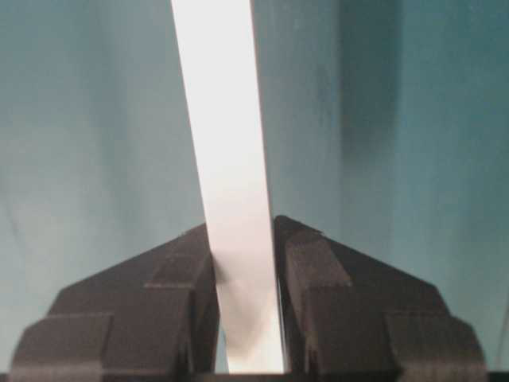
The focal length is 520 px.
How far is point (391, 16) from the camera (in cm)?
27.8
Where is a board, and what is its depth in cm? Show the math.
Location: (221, 119)
Opposite edges: (201, 188), (266, 182)
Size in pixels = √((266 - 201)² + (188 - 182)²) = 65 px
Physical size ≈ 1.5 cm
Depth = focal length × physical size / size in pixels = 520 × 1.5 / 65 = 12.0 cm
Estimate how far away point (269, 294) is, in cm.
12.6
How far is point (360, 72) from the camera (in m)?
0.292
